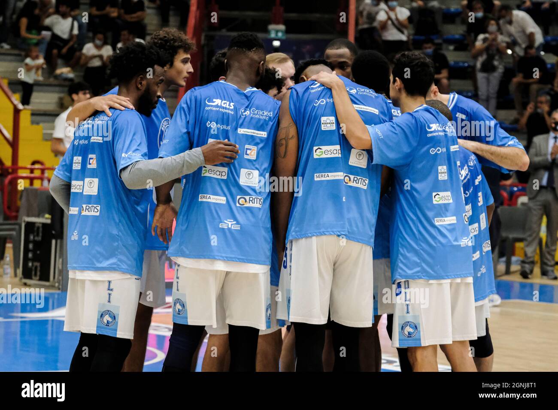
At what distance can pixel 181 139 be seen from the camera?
3812 millimetres

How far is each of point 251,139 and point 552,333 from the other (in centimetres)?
490

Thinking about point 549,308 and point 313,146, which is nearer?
point 313,146

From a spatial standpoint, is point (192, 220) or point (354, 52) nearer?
point (192, 220)

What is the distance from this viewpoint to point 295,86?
399 centimetres

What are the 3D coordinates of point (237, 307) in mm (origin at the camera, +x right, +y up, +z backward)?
(-218, -541, -3771)

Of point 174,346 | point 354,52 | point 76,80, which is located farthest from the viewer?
point 76,80

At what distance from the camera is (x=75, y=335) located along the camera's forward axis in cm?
661

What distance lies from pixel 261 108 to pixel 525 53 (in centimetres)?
1364

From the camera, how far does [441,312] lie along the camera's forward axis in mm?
3895

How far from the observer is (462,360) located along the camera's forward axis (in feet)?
13.3

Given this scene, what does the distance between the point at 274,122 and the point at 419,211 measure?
94cm

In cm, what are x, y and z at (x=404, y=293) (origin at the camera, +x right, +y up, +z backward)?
(69, -49, -393)

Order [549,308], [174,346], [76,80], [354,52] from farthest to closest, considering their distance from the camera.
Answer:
[76,80], [549,308], [354,52], [174,346]

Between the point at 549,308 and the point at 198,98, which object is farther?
the point at 549,308

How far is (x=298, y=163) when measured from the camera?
395 cm

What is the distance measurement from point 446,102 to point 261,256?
192 cm

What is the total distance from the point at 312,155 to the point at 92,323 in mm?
1456

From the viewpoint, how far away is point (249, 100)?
3902mm

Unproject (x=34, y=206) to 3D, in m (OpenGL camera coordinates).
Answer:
(-3.29, -0.03, -9.64)

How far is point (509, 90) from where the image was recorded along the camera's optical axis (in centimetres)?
1670

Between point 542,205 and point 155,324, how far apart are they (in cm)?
683

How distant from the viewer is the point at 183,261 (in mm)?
3754
